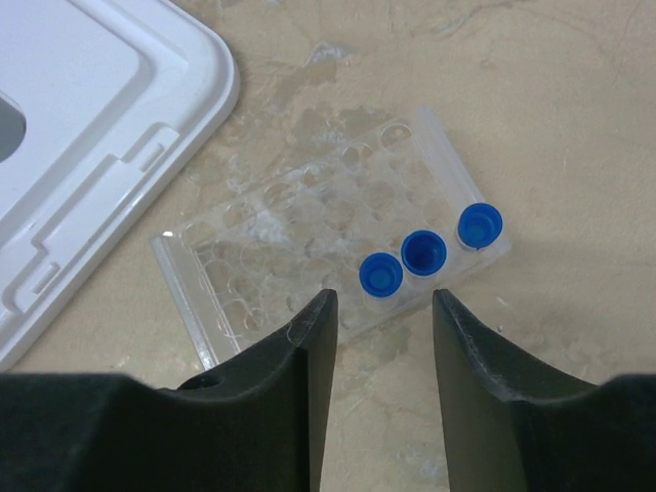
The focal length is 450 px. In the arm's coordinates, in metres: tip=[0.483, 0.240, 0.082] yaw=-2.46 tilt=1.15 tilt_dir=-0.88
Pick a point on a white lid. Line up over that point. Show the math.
White lid: pixel (59, 134)
Where the gripper would land: (388, 319)
Error right in the picture ≈ -0.160 m
Error up in the picture ≈ 0.087 m
Picture right, in the arm's axes = (cos(yaw), sin(yaw)) = (cos(-2.46), sin(-2.46)) = (-0.777, -0.630)
Picture up, in the arm's axes = (-sin(yaw), cos(yaw)) = (0.630, -0.777)
Move = error right × picture right + error up × picture up = -0.160 × (-0.777, -0.630) + 0.087 × (0.630, -0.777) = (0.179, 0.033) m
Goal = tip + move = (0.483, 0.240) + (0.179, 0.033) = (0.662, 0.273) m
Length of the move = √(0.179² + 0.033²) = 0.182 m
Already lined up (within 0.02 m)? 0.182 ≥ 0.02, so no
